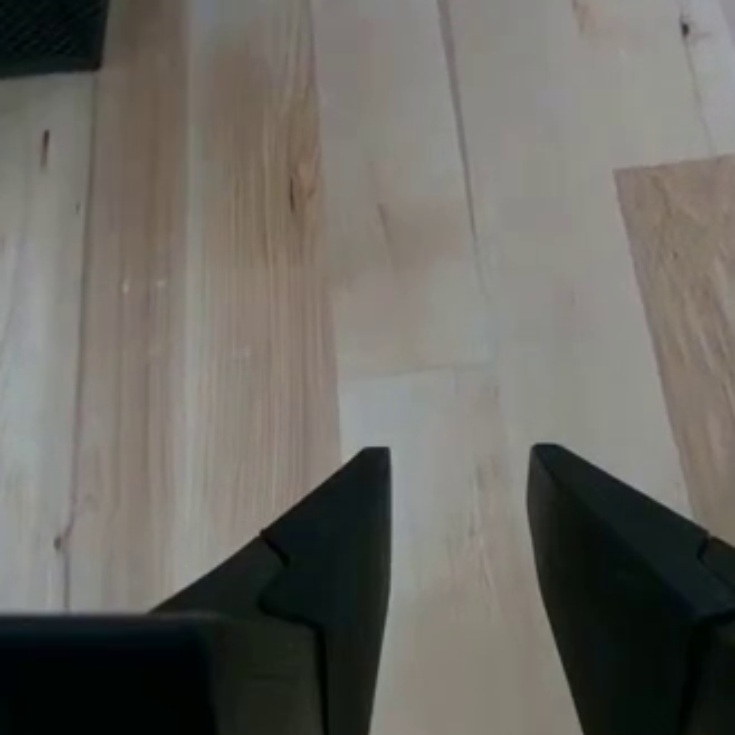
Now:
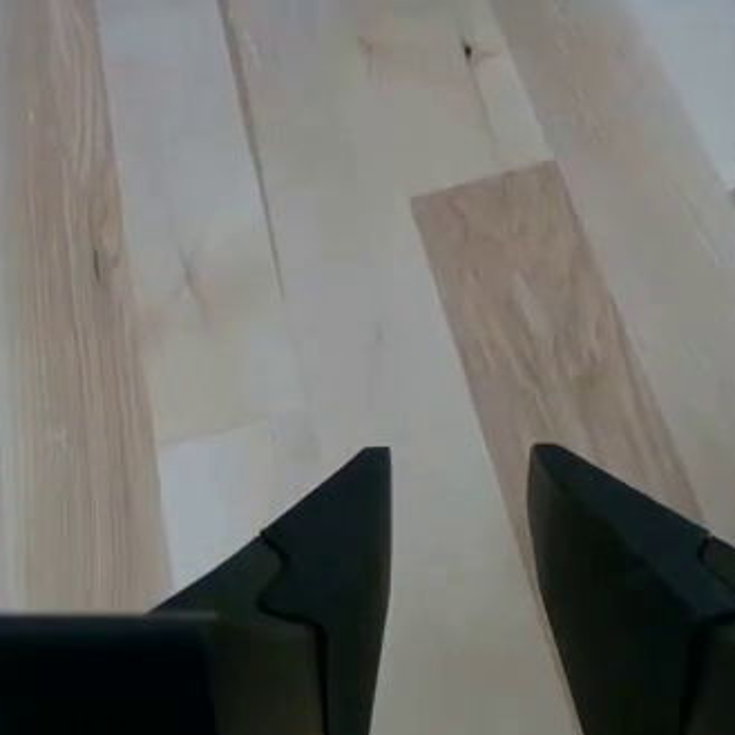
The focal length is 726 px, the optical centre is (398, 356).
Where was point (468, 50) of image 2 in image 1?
[685, 28]
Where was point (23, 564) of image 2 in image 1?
[201, 469]
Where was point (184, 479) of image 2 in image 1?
[363, 414]
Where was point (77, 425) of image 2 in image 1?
[262, 347]
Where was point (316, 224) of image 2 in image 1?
[514, 183]
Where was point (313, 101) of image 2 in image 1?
[521, 61]
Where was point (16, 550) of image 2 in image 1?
[195, 457]
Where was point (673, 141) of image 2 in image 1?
out of view
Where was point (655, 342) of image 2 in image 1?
out of view
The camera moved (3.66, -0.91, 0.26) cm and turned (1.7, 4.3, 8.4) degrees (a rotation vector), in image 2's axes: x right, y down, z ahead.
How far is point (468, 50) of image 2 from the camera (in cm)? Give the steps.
In image 1: (685, 28)
Lens distortion: small
Corrected for the turn = (685, 28) rotated by (-1.7, -4.3, -8.4) degrees = (574, 28)
Disparity in x = 574 − 468 = 106 px
Pixels from centre = 574 − 398 = 176 px
Depth = (focal length × move right − pixels from centre × move ahead) / disparity = (726 × 3.66 − 176 × 0.26) / 106 = (2657.16 − 45.76) / 106 = 2611.4 / 106 = 24.6 cm
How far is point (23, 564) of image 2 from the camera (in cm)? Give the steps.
In image 1: (201, 469)
Lens distortion: small
Corrected for the turn = (201, 469) rotated by (-1.7, -4.3, -8.4) degrees = (161, 526)
Disparity in x = 161 − 23 = 138 px
Pixels from centre = 161 − 398 = -237 px
Depth = (focal length × move right − pixels from centre × move ahead) / disparity = (726 × 3.66 − (-237) × 0.26) / 138 = (2657.16 − (-61.62)) / 138 = 2718.78 / 138 = 19.7 cm
